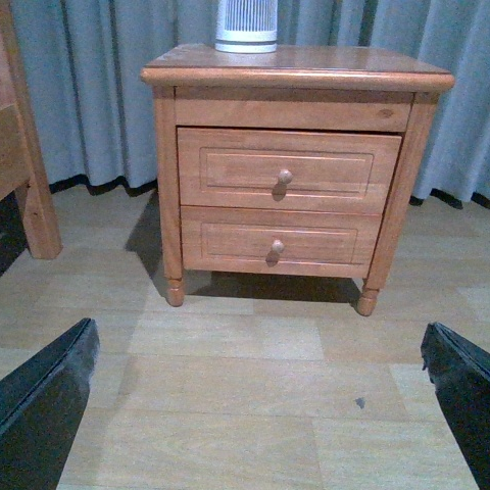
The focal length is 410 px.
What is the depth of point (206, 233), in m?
0.762
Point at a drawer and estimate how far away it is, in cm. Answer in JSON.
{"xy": [296, 170], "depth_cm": 68.5}
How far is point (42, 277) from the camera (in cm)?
101.0
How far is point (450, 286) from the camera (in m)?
0.971
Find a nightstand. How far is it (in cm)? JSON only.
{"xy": [291, 147], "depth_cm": 66.4}
